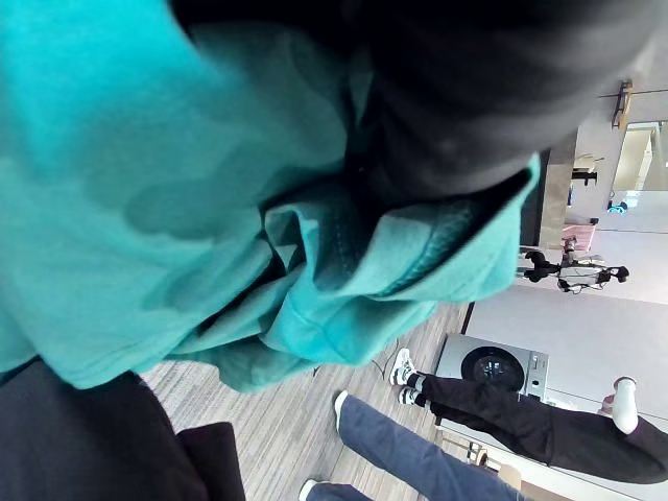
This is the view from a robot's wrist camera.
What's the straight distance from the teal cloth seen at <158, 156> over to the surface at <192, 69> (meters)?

0.021 m

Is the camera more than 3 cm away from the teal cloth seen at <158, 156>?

yes

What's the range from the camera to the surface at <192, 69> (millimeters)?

62 mm

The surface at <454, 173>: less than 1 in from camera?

no

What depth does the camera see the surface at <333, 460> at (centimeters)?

130.2 cm

